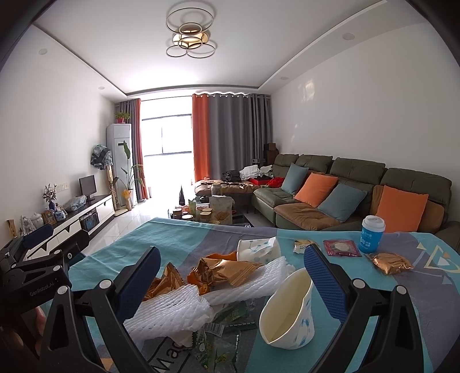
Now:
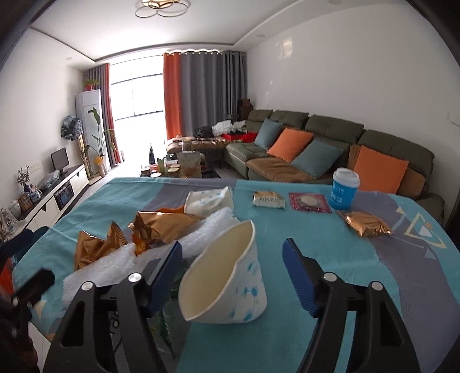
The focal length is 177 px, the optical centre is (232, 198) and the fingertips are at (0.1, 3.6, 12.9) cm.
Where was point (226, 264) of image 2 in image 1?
[291, 302]
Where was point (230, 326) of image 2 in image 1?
[284, 351]
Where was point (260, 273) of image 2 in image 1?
[310, 309]
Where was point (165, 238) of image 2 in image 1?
[232, 281]
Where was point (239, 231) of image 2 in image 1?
[298, 277]
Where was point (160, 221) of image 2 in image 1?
[227, 267]
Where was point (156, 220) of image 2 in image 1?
[223, 266]
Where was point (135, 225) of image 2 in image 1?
[199, 269]
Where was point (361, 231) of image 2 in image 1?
[386, 270]
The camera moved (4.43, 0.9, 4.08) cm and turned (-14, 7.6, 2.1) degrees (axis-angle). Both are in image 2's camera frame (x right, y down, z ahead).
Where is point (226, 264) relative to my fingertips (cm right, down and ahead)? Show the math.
In image 1: (291, 302)
Lens distortion: too large to triangulate
Depth ~ 13.9 cm
Right of the camera ~ -0.4 cm
Down from the camera ~ 5.4 cm
Offset = (right, down, depth) - fingertips = (-0.4, 5.4, 13.9) - (0.1, 3.6, 12.9) = (-0.5, 1.8, 1.0) cm
Between the fingers? no
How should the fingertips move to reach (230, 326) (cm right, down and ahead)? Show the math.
In image 1: (284, 351)
Lens distortion: too large to triangulate
Depth ~ 13.5 cm
Right of the camera ~ -0.2 cm
Down from the camera ~ 12.1 cm
Offset = (right, down, depth) - fingertips = (-0.2, 12.1, 13.5) - (0.1, 3.6, 12.9) = (-0.3, 8.5, 0.6) cm
Between the fingers? no
